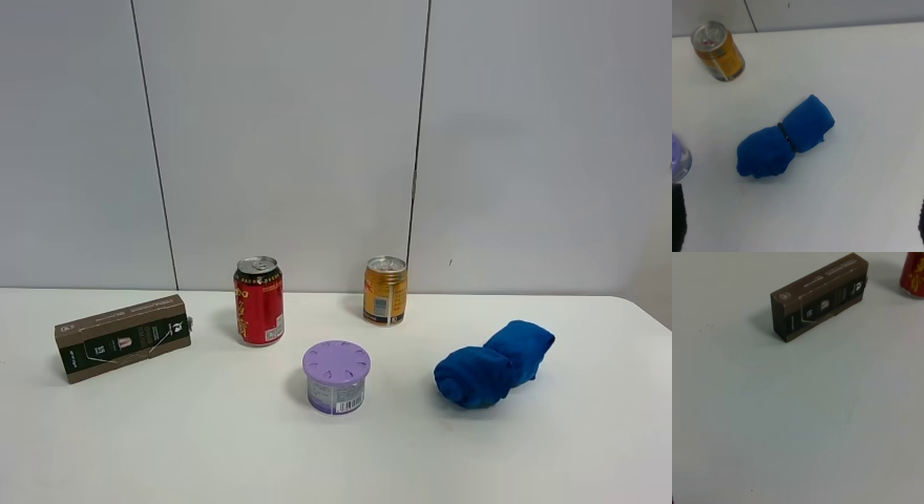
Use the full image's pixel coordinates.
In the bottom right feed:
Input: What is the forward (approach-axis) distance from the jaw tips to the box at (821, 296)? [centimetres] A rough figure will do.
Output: 34 centimetres or so.
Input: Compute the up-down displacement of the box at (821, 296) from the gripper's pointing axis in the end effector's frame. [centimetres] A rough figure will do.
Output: Around 3 centimetres up, I think.
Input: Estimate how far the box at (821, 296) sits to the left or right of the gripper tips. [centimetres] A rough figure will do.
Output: Close to 5 centimetres right.
